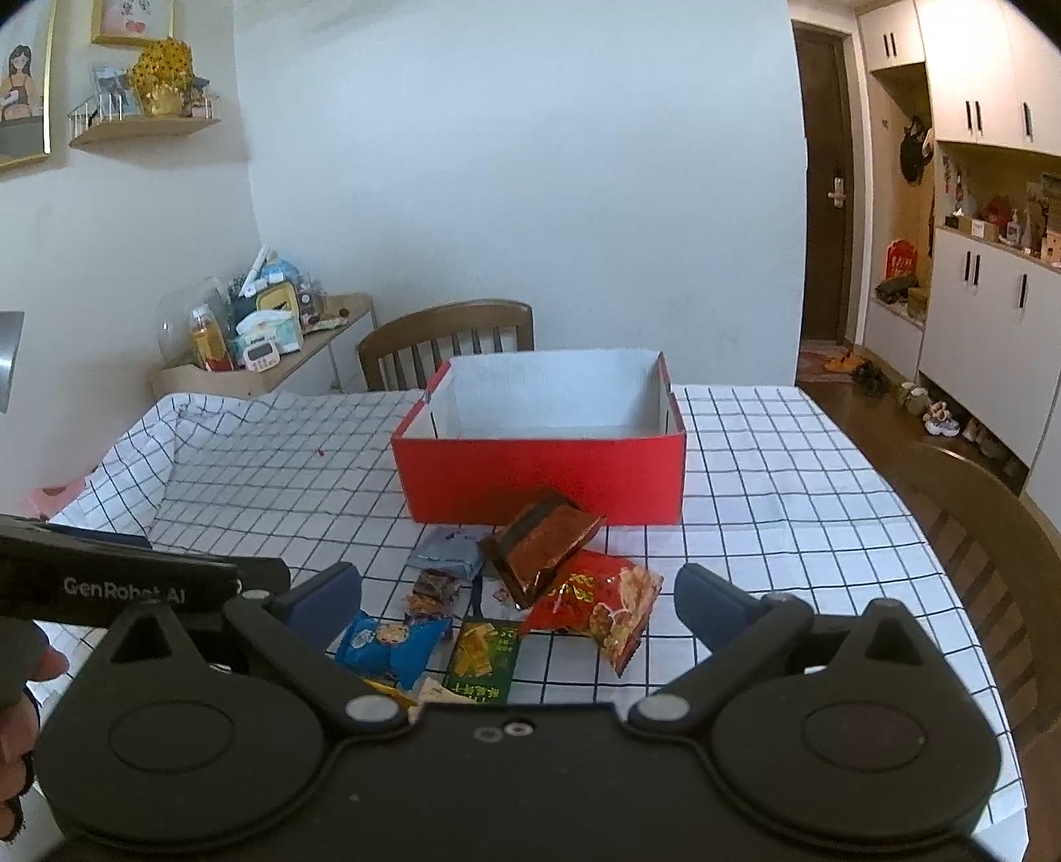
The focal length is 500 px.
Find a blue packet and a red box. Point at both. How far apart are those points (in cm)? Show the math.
Blue packet: at (451, 552), depth ≈ 45.4 cm
Red box: at (591, 426), depth ≈ 65.5 cm
Gap across the image ≈ 20.3 cm
Depth gap = 65.5 - 45.4 = 20.1 cm
Distance = sqrt(gap across the image^2 + depth gap^2) = sqrt(20.3^2 + 20.1^2) = 28.6 cm
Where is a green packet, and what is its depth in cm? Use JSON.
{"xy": [481, 672], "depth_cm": 33.6}
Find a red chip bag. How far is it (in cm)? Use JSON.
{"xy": [602, 597], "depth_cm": 33.8}
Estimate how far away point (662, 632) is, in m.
0.369
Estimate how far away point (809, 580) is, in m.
0.386
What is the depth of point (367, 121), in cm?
109.5
